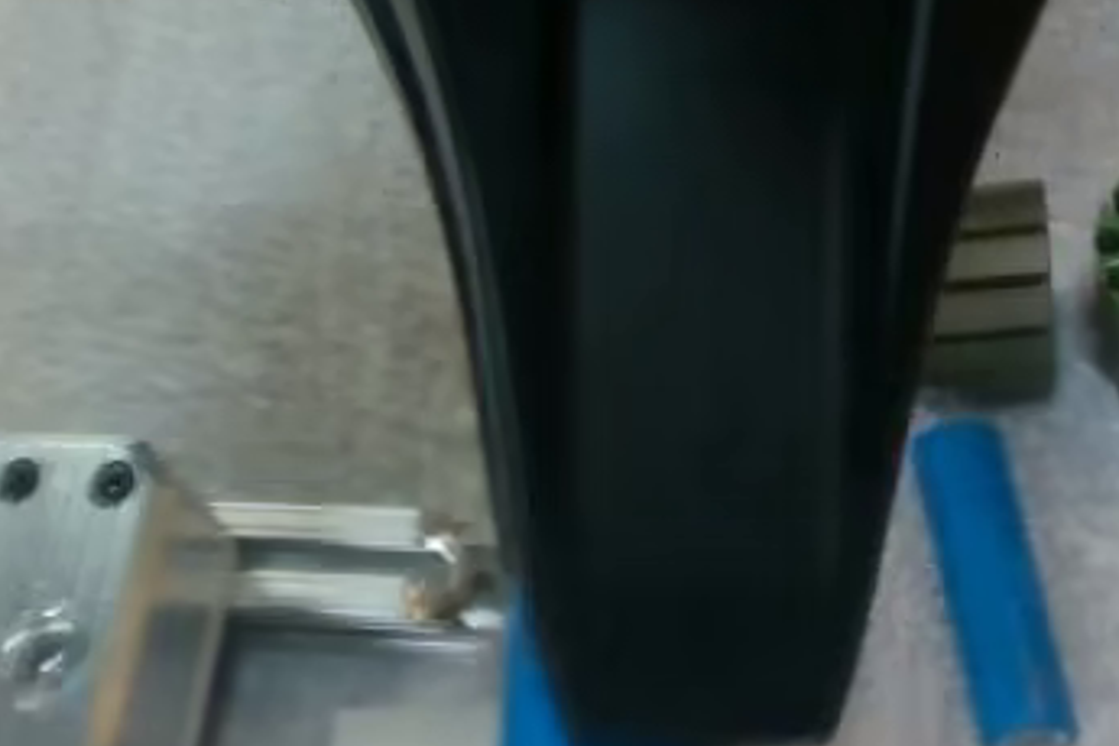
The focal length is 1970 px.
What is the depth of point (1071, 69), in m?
0.435
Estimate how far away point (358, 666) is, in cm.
42.3
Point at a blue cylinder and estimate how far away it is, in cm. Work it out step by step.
Location: (1020, 692)
Endpoints: (948, 599), (1036, 577)
Apparent size = √((1036 - 948)² + (599 - 577)²) = 91 px
Real size ≈ 1.7 cm
Depth = focal length · real size / apparent size = 1970 · 1.7 / 91 = 36.8 cm
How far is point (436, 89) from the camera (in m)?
0.134
